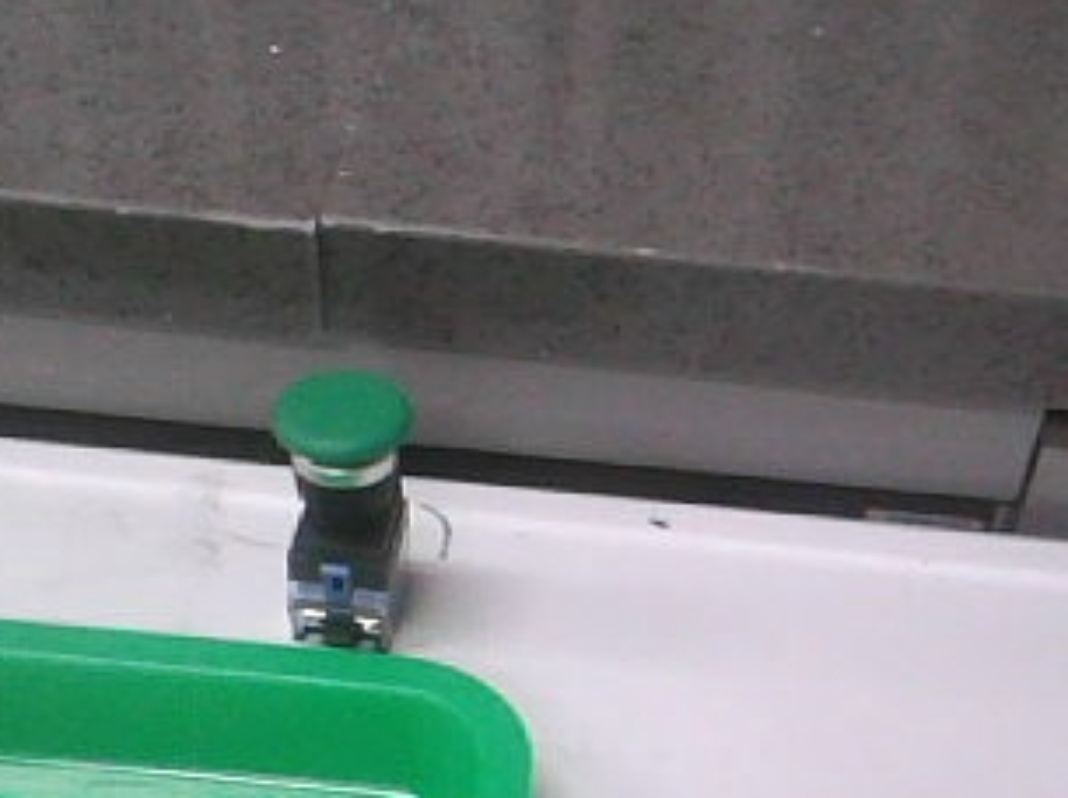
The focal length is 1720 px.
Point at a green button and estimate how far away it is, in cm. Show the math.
Pixel: (341, 421)
Edges: (274, 420), (411, 420)
Span in the image = 411 - 274 = 137 px
Physical span ≈ 3.7 cm
Distance = focal length * physical span / span in the image = 1720 * 3.7 / 137 = 46.5 cm
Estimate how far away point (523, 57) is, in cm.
59.2
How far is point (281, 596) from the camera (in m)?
0.527
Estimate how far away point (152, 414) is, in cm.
57.4
